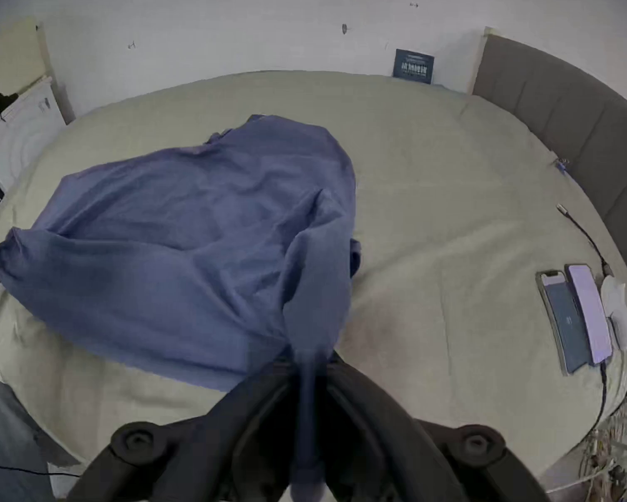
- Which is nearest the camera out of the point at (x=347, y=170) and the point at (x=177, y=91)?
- The point at (x=347, y=170).
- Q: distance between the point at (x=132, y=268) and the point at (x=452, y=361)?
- Roughly 32.2 cm.
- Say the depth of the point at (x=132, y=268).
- Roughly 19.7 cm.
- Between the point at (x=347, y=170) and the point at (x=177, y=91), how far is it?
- Roughly 86.1 cm.
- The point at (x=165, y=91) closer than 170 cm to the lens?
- Yes.
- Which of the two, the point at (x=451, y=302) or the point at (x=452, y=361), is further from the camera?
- The point at (x=451, y=302).
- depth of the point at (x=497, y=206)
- Roughly 27.9 cm.
